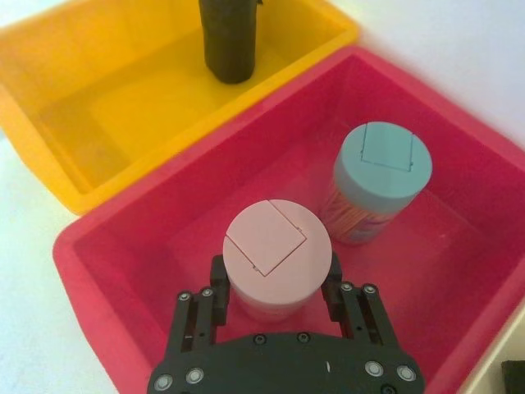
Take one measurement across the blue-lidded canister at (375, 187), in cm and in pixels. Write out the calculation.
Actual size ≈ 4.7 cm
Edge pixels: (339, 151), (399, 211)
Apparent size = √((399 − 339)² + (211 − 151)²) = 85 px
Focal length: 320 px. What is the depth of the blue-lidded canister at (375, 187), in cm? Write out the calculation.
Distance from the camera = focal length × actual size ÷ apparent size = 320 × 4.7 ÷ 85 = 17.7 cm
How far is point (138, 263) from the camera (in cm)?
22.0
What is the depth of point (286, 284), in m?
0.149
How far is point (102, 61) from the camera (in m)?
0.289
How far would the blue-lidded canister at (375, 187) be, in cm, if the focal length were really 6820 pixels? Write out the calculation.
Distance from the camera = focal length × actual size ÷ apparent size = 6820 × 4.7 ÷ 85 = 377.1 cm
